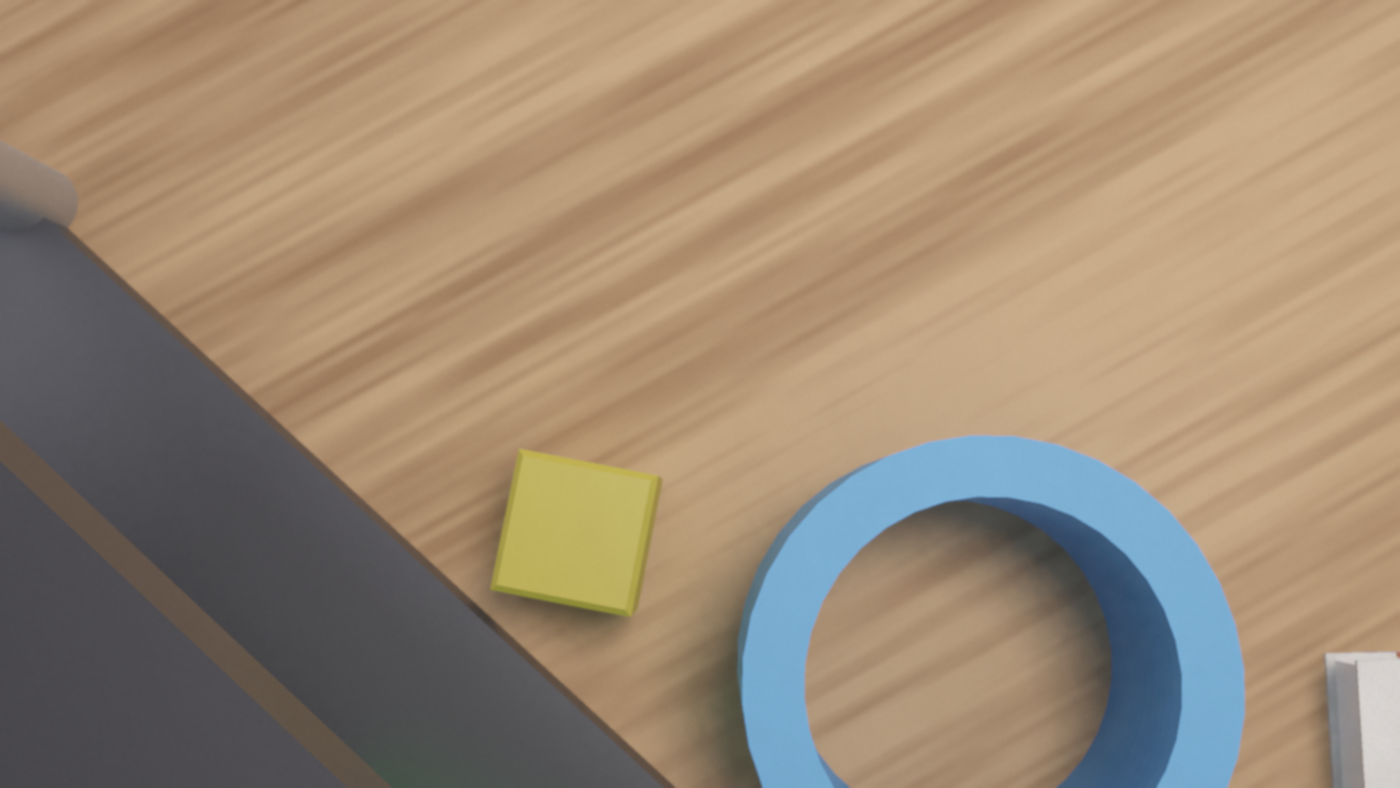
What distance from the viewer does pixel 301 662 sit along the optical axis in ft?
1.013

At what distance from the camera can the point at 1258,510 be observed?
1.057 ft

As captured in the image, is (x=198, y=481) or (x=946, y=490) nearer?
(x=946, y=490)

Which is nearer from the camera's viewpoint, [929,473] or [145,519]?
[929,473]

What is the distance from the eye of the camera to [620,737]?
0.317 meters

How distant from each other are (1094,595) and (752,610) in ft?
0.310

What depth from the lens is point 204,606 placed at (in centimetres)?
31.0

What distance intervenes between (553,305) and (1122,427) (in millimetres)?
140

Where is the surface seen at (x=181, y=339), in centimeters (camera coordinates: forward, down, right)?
(32.0, -1.3, -12.3)

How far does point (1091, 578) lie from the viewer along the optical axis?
317 millimetres

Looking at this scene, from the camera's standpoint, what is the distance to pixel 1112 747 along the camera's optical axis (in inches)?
11.95

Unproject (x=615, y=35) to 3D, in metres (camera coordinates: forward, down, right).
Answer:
(0.334, -0.089, -0.021)

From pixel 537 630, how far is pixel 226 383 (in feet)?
0.306

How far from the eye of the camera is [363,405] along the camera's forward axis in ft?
1.070

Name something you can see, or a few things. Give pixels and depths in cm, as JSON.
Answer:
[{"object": "cube", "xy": [577, 533], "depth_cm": 29.2}]

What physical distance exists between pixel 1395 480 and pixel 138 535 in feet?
0.971

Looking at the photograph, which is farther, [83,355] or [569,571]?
[83,355]

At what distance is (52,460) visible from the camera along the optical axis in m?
0.314
